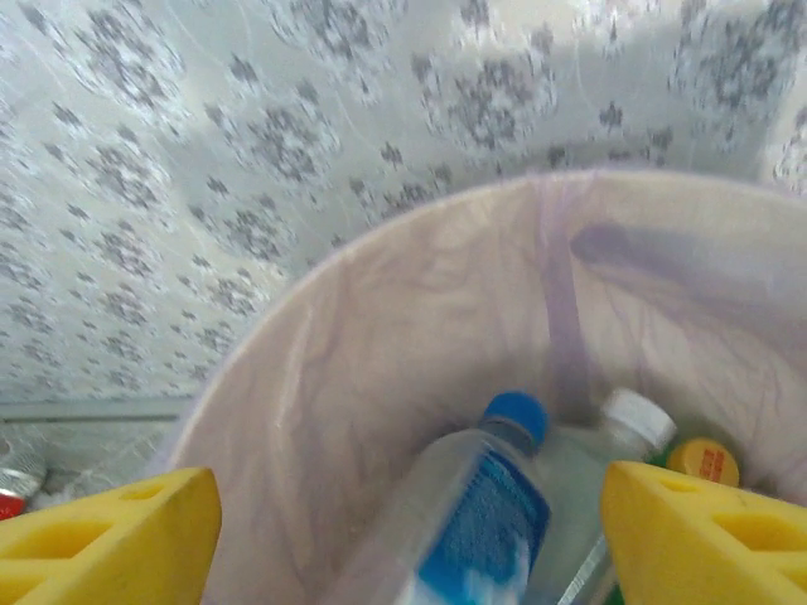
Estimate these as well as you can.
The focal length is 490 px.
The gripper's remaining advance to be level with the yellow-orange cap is 5in.
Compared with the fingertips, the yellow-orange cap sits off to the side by 6in right.
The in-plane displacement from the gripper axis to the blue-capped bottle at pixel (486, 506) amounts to 1in right and 3in down.
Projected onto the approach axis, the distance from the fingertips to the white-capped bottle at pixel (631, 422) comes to 5in.
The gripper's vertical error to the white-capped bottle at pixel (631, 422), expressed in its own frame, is 3in down.
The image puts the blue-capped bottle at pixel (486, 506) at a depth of 7in.
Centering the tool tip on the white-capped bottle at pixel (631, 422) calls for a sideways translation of 4in right.
